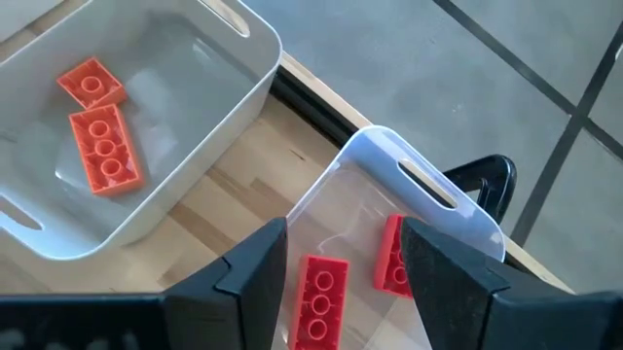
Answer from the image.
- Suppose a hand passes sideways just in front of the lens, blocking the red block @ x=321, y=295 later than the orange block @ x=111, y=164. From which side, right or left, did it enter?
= left
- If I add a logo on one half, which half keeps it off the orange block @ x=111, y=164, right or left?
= right
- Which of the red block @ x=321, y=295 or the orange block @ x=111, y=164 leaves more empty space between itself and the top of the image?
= the red block
